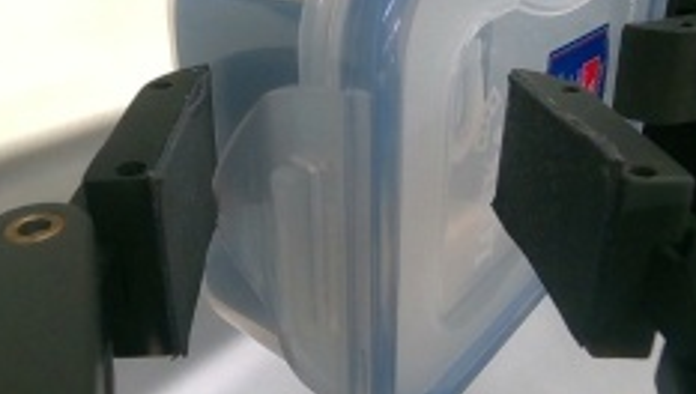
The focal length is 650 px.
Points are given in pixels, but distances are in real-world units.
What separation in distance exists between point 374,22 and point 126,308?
0.052 metres

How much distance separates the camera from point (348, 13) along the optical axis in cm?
9.3

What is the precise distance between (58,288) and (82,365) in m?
0.011

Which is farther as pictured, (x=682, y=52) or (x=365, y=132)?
(x=682, y=52)

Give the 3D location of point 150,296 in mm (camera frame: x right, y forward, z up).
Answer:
(-24, 79, -12)

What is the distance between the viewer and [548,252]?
0.094 metres

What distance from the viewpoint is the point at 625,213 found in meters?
0.076

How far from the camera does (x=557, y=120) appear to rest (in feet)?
0.289

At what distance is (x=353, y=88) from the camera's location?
9.6cm

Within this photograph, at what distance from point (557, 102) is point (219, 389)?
0.298 m

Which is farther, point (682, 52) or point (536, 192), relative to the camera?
point (682, 52)

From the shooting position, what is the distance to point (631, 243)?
0.078m

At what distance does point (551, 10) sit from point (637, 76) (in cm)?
2.5

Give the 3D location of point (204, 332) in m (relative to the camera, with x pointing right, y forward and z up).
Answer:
(-0.079, 0.360, -0.074)

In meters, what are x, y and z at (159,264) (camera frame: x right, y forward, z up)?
(-0.022, 0.077, -0.008)

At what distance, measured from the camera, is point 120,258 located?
0.250ft

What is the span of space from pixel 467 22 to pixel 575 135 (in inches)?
1.57

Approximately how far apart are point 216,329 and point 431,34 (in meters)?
0.292

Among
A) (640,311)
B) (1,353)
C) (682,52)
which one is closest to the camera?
(1,353)

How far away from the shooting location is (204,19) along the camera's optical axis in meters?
0.127

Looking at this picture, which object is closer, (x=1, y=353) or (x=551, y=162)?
(x=1, y=353)

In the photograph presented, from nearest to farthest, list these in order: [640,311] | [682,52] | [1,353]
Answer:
[1,353], [640,311], [682,52]

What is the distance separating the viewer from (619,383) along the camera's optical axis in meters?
0.512
